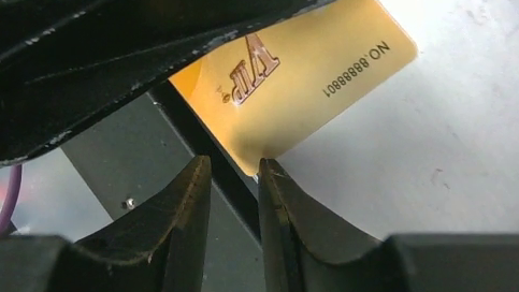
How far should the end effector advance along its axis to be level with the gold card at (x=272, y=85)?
Approximately 11 mm.
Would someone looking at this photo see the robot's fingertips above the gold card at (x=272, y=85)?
No.
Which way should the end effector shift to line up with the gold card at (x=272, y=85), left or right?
Right.
